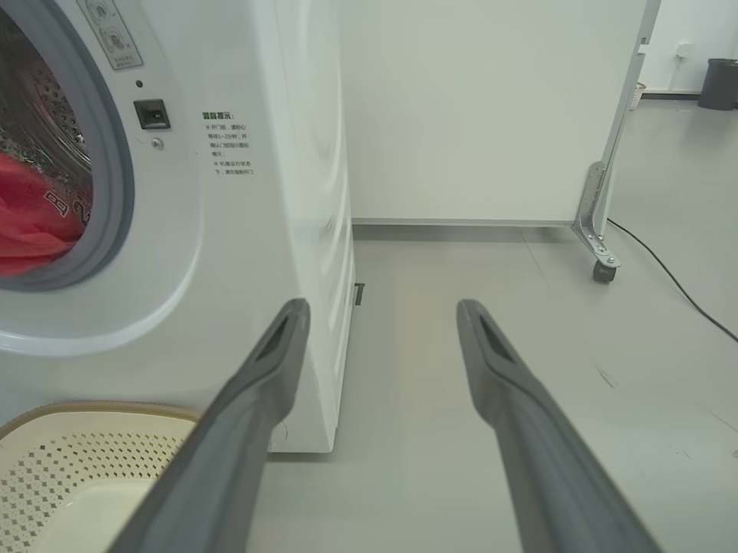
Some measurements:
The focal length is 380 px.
Estimate the distance from the camera to the caster. Roughly is fine. Reply in plain English. (Use n/a if it's out of view.)
Around 837mm.
Locate a dark bin and estimate the distance from the camera (mm). (Use n/a if it's out of view.)
column 726, row 84, 2688mm
Find any basket. Give the pixel, then the depth in mm. (Use n/a if it's out of view.)
column 54, row 475, 448mm
